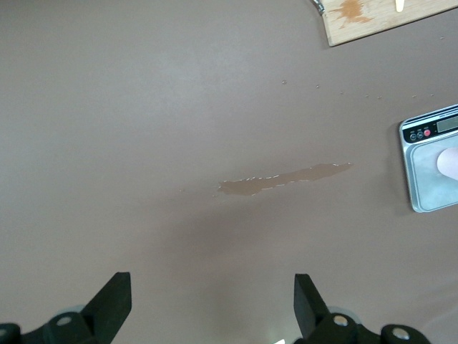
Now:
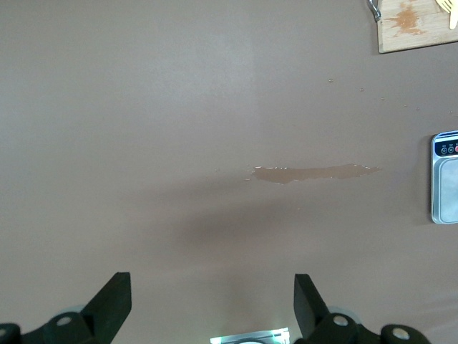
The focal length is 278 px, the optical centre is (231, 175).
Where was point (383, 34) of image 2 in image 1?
[330, 27]
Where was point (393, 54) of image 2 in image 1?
[343, 45]
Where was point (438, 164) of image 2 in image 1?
[409, 151]
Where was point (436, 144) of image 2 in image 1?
[404, 131]
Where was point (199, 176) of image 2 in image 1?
[164, 200]
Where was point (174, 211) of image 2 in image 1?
[146, 239]
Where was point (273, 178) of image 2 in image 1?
[241, 191]
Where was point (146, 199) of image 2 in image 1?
[114, 231]
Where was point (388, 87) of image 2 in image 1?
[345, 80]
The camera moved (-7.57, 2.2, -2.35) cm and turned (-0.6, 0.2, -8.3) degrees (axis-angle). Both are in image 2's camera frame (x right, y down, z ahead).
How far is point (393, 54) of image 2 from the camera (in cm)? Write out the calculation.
Same point in image 1: (343, 45)
Lens distortion: small
Corrected for the turn = (343, 45) rotated by (0.6, -0.2, 8.3) degrees = (360, 59)
Disparity in x = 360 - 393 = -33 px
Pixels from centre = 360 - 231 = 129 px
Depth = (focal length · move right - pixels from centre · move ahead) / disparity = (278 · (-7.57) - 129 · (-2.35)) / (-33) = (-2104.46 - (-303.15)) / (-33) = -1801.31 / (-33) = 54.6 cm
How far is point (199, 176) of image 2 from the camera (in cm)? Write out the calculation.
Same point in image 1: (164, 200)
Lens distortion: small
Corrected for the turn = (164, 200) rotated by (0.6, -0.2, 8.3) degrees = (160, 187)
Disparity in x = 160 - 199 = -39 px
Pixels from centre = 160 - 231 = -71 px
Depth = (focal length · move right - pixels from centre · move ahead) / disparity = (278 · (-7.57) - (-71) · (-2.35)) / (-39) = (-2104.46 - 166.85) / (-39) = -2271.31 / (-39) = 58.2 cm
